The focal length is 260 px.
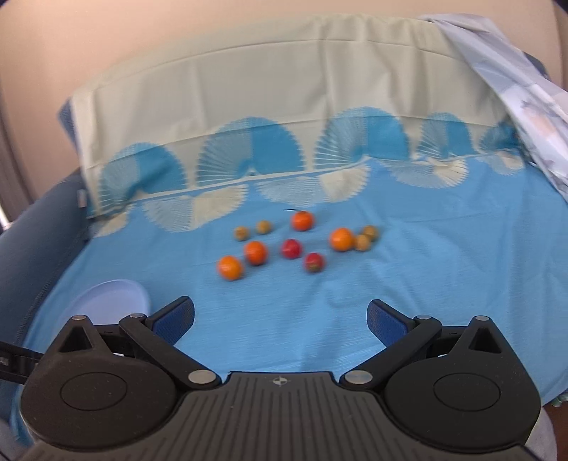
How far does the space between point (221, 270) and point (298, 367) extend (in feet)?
0.630

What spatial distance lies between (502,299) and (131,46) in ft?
3.438

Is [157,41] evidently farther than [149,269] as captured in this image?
Yes

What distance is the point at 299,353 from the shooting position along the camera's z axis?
0.273 m

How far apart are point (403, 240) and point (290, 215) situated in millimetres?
214

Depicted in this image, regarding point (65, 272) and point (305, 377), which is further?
point (65, 272)

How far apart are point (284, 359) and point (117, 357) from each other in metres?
0.238

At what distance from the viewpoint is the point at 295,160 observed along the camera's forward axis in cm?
63.3

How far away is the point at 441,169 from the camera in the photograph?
56.6 cm

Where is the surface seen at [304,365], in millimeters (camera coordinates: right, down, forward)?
(25, 135, 259)

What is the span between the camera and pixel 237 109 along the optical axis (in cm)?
57.6

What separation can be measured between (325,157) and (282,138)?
0.116 meters

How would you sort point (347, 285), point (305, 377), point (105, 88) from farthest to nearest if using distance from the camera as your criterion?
point (105, 88) → point (347, 285) → point (305, 377)

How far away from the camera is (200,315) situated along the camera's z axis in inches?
13.50

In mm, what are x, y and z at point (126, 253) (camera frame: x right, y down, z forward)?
(-318, 31, 480)

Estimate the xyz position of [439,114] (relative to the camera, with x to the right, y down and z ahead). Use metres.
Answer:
(0.458, -0.358, 0.611)

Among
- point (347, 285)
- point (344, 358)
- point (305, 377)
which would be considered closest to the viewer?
point (305, 377)

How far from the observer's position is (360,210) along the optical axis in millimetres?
484

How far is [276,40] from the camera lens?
51.4 cm

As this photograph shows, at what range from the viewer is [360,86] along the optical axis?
0.568 meters

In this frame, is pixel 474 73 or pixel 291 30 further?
pixel 474 73

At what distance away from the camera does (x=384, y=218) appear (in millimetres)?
456

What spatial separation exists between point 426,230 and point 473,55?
0.622 m
